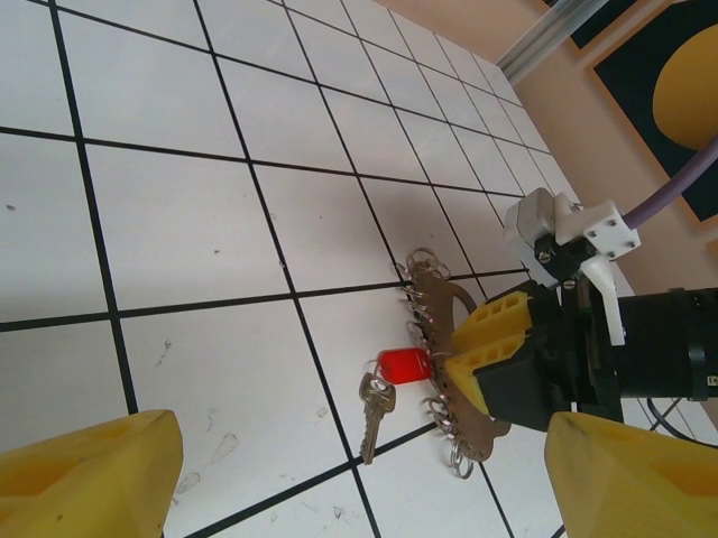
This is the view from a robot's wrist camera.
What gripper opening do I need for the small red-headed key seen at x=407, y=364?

2.2 cm

